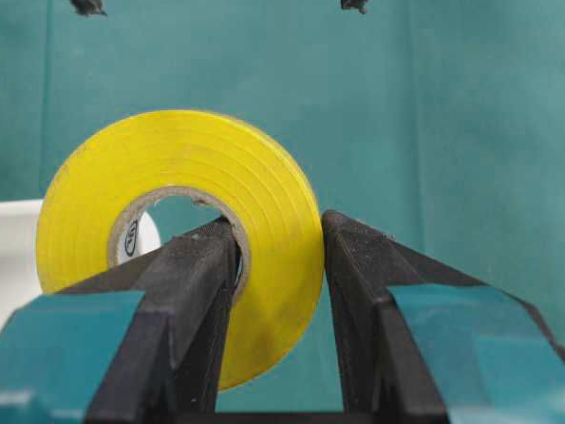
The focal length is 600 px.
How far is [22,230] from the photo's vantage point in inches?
14.12

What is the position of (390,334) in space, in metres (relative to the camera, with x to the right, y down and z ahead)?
(0.015, 0.017, 0.084)

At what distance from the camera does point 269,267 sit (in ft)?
0.491

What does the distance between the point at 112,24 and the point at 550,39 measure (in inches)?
11.50

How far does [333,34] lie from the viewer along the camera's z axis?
40.2 centimetres

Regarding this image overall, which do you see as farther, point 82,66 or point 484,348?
point 82,66

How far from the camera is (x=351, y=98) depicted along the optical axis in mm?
395

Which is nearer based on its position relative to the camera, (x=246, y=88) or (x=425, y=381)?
(x=425, y=381)

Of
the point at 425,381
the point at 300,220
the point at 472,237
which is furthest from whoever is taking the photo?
the point at 472,237

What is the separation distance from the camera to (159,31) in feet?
1.324

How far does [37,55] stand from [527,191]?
13.14 inches

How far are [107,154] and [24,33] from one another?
1.029 ft

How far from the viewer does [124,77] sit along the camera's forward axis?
39.9 centimetres

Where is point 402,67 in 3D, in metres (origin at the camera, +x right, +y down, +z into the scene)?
(0.079, -0.095, 0.398)

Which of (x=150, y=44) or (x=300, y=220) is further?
(x=150, y=44)

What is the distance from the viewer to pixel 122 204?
145 millimetres

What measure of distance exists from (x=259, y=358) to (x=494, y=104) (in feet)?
0.978

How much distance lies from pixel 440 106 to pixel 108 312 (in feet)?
1.127

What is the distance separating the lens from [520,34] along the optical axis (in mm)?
399

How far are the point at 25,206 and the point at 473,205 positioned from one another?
10.66 inches

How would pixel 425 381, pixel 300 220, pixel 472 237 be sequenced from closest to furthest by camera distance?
pixel 425 381
pixel 300 220
pixel 472 237

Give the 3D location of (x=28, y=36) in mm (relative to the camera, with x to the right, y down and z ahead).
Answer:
(-172, -119, 405)

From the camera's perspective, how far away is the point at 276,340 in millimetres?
153
